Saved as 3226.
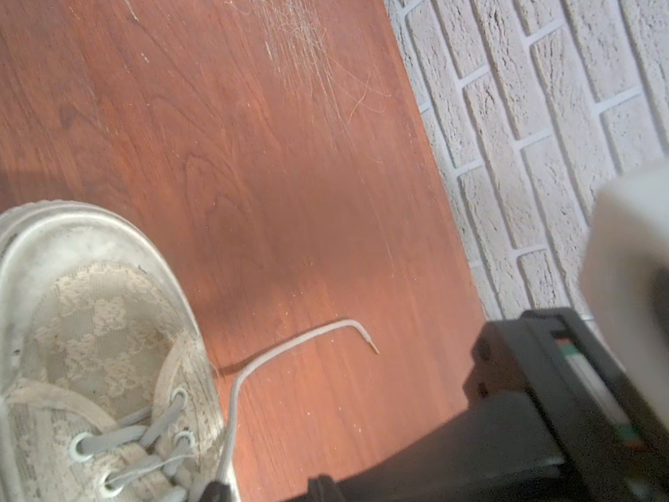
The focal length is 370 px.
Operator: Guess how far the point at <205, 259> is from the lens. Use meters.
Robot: About 0.226m.
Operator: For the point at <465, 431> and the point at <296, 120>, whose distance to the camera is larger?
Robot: The point at <296, 120>.
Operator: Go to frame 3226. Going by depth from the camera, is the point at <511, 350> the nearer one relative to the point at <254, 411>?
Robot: Yep.
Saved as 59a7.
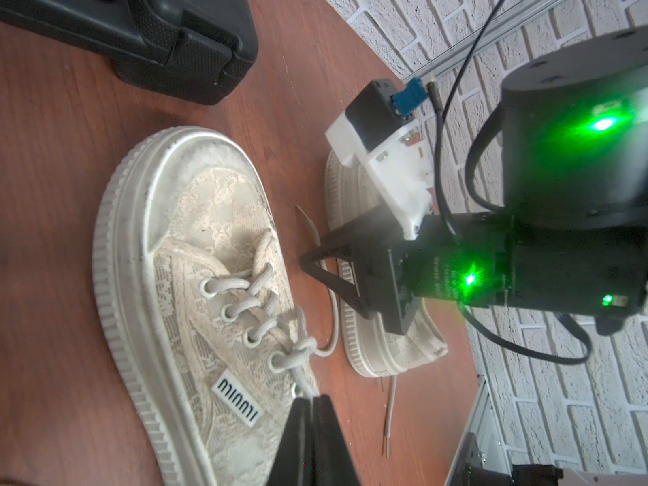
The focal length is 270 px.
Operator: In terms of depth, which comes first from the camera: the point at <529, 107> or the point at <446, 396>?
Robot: The point at <529, 107>.
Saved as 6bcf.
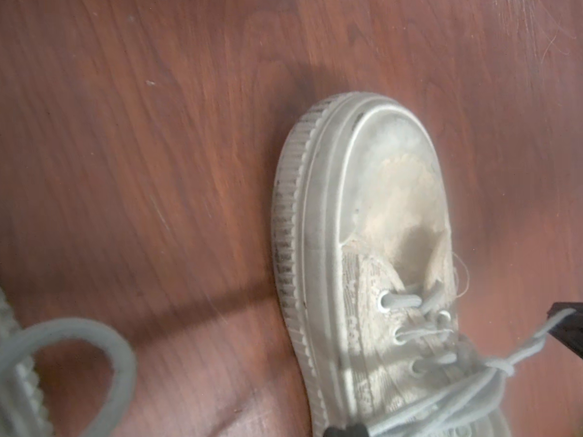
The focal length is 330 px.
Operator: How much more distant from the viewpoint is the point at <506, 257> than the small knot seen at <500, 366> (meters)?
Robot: About 0.142m.
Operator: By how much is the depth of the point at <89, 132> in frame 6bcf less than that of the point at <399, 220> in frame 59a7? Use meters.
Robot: 0.057m.
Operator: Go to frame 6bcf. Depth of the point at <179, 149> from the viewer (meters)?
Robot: About 0.147m.
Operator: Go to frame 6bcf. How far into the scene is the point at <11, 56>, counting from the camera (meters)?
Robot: About 0.127m.
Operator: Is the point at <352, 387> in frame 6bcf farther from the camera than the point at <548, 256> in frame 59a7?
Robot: Nope.
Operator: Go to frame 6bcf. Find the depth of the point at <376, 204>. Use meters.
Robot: About 0.141m.
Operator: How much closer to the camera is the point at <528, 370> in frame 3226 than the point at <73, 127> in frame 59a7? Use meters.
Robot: 0.038m.
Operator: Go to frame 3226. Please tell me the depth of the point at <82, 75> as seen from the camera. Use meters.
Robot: About 0.196m.
